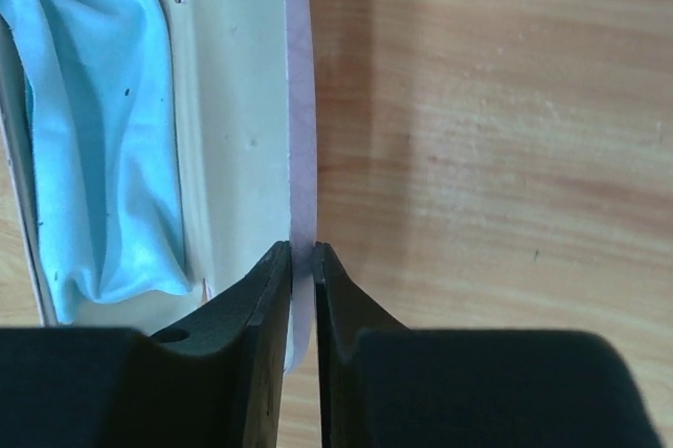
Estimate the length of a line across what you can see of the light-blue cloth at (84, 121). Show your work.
Actual size ≈ 4.9 cm
Edge pixels: (30, 135), (171, 100)
Size in the image = sqrt((171 - 30)^2 + (135 - 100)^2) = 145 px
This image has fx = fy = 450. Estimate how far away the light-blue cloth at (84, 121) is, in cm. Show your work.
Distance = focal length * actual size / size in the image = 450 * 4.9 / 145 = 15.2 cm
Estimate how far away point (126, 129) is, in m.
0.171
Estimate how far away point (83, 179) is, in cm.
16.6
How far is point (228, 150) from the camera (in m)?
0.176
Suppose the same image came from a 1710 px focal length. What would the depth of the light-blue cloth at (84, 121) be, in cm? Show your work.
Distance = focal length * actual size / size in the image = 1710 * 4.9 / 145 = 57.8 cm
